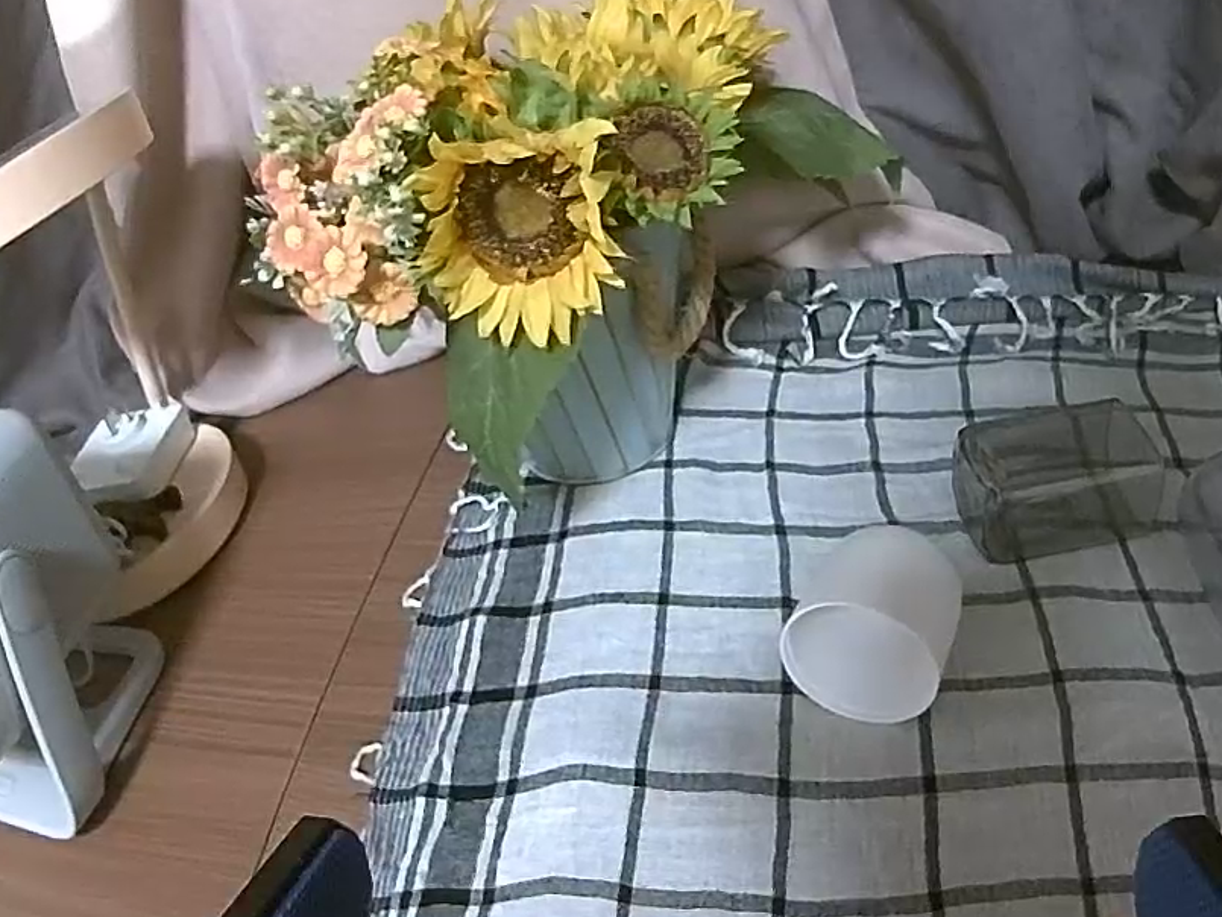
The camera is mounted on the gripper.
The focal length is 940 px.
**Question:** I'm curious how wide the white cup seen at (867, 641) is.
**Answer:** About 2.5 in

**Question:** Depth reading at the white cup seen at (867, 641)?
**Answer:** About 14.6 in

